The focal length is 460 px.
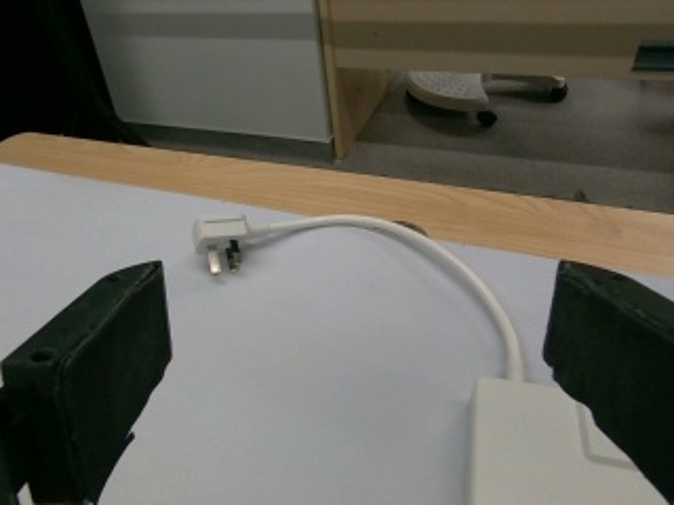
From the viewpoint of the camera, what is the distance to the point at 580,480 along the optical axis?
0.592ft

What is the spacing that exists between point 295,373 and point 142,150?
0.382 meters

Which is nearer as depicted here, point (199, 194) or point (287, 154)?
point (199, 194)

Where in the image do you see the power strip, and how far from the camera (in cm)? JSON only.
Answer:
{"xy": [546, 447], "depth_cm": 19.1}

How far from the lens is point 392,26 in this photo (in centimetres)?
126.3

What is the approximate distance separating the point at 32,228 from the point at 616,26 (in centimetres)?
125.4

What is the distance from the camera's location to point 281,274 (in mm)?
317

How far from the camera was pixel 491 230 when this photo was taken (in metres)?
0.362

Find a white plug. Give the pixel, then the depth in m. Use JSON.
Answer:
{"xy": [220, 232], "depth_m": 0.307}

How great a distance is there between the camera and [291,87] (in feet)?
4.783

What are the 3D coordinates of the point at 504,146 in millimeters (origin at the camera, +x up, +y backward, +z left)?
(354, -1541, -554)

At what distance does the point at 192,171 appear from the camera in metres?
0.474

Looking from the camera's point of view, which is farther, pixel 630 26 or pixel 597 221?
pixel 630 26

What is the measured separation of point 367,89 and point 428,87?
0.744 ft

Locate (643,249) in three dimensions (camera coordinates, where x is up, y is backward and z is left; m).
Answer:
(0.002, -0.331, -0.216)

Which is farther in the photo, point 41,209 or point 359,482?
point 41,209

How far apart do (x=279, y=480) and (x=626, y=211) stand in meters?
0.323

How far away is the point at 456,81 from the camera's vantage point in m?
1.719

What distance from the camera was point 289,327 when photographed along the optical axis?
28.3cm
